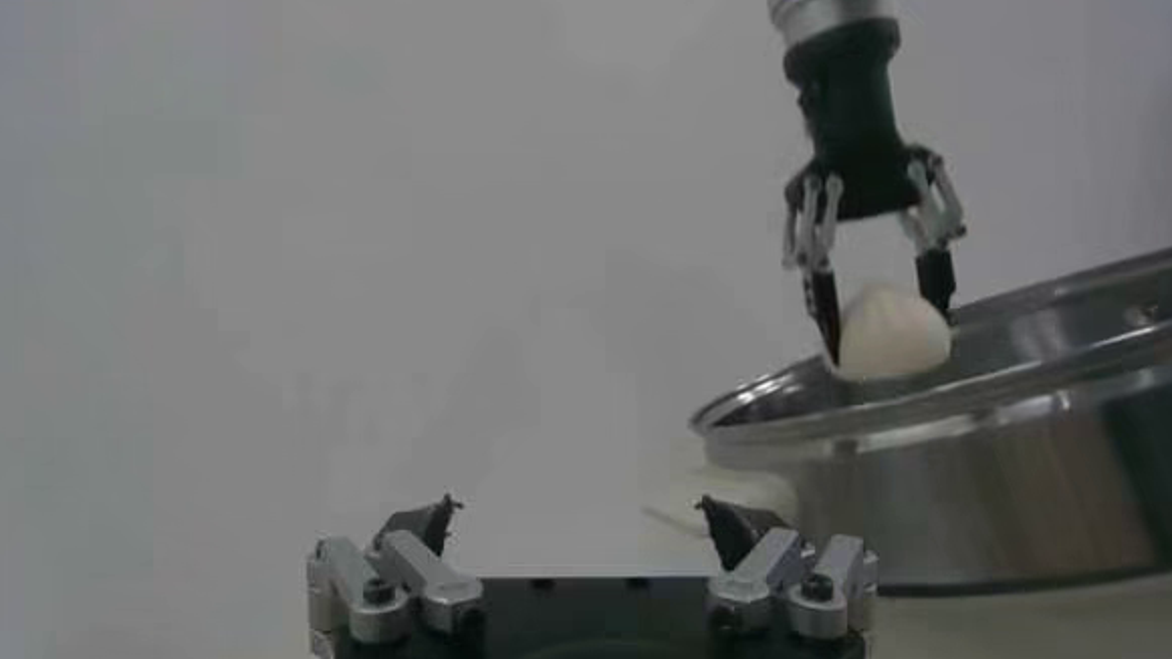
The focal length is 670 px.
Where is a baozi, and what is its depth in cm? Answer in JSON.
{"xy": [892, 331], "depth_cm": 36.7}
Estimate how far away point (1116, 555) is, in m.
0.21
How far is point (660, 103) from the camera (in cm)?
63.2
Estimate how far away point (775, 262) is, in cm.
64.8
